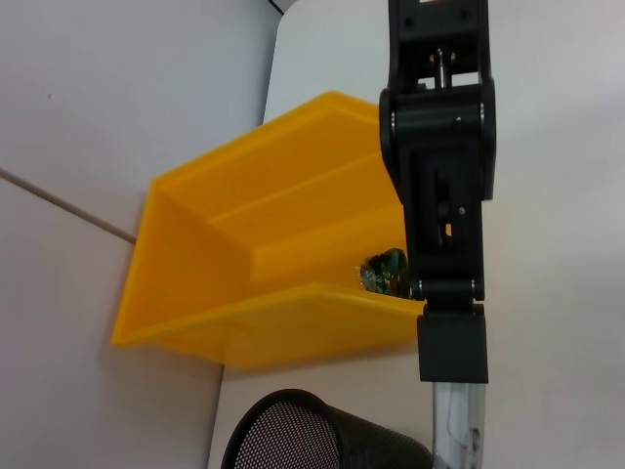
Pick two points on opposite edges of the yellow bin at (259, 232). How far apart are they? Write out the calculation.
Actual size ≈ 17.0 cm
Edges: (231, 142), (275, 364)
Size in pixels = √((275 - 231)² + (364 - 142)²) = 226 px
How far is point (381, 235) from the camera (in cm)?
45.5
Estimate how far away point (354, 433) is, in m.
0.296
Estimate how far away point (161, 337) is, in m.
0.396
